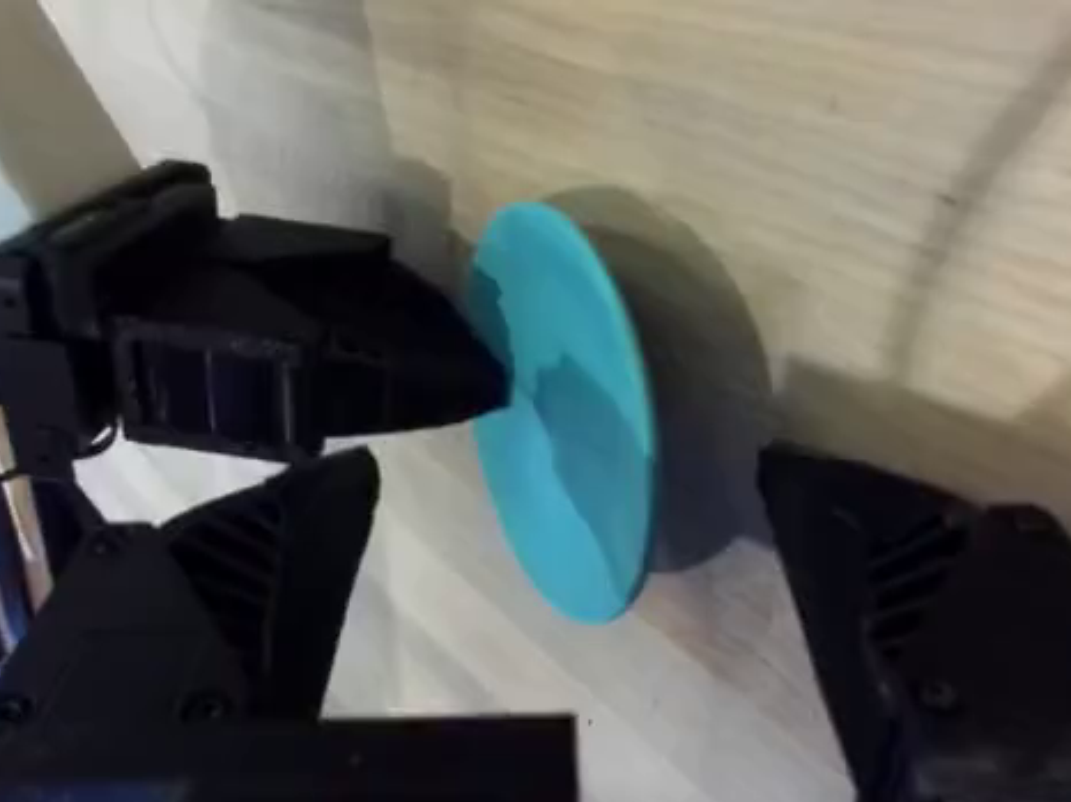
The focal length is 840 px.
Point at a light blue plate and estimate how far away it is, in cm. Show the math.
Pixel: (568, 446)
Endpoints: (550, 208), (579, 618)
Apparent span = sqrt((579 - 550)^2 + (618 - 208)^2) = 411 px
Real span ≈ 11.0 cm
Depth = focal length * real span / apparent span = 840 * 11.0 / 411 = 22.5 cm
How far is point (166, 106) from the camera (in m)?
0.398
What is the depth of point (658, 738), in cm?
27.2
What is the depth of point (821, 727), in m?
0.222
